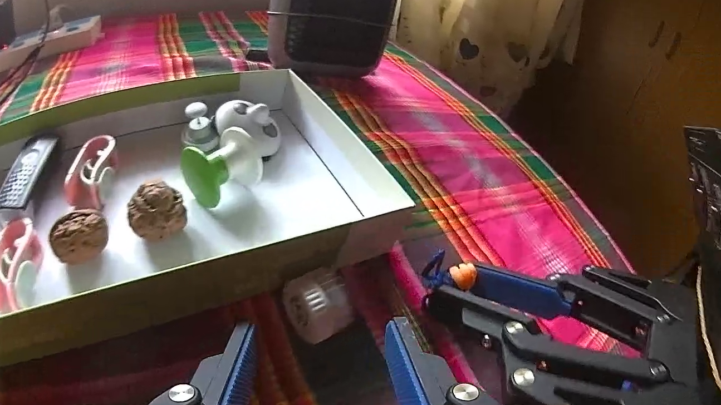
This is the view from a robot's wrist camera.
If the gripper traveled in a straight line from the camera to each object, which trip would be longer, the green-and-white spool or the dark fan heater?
The dark fan heater.

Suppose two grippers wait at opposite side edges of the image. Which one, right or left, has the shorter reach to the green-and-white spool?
Left.

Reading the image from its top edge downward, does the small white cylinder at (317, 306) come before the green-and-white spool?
No.

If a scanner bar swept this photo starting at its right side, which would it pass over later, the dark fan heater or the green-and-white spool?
The green-and-white spool.

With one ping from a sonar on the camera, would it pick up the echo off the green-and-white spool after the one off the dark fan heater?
No.

